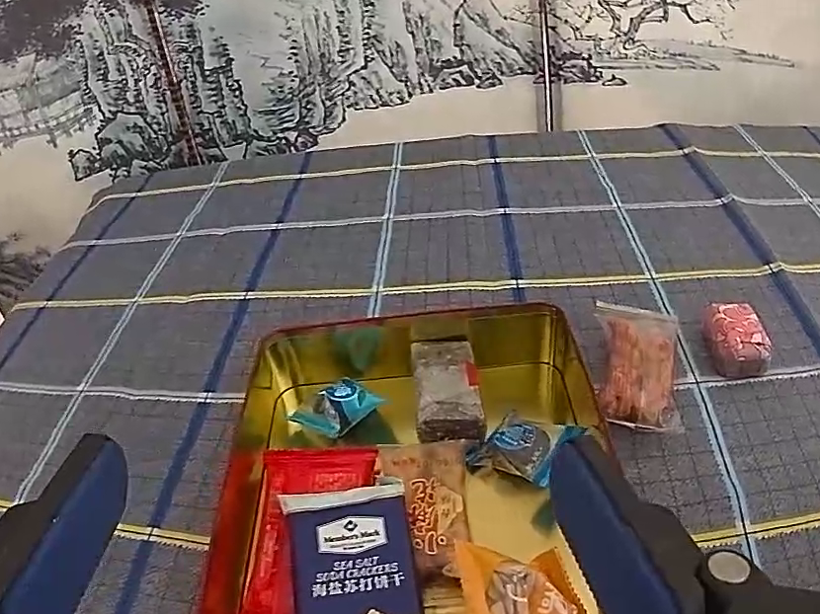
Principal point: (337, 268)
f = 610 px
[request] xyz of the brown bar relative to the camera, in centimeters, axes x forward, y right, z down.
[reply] 31.8, 5.8, 6.4
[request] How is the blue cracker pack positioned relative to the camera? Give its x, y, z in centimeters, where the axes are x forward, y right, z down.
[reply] 23.1, 0.8, 13.3
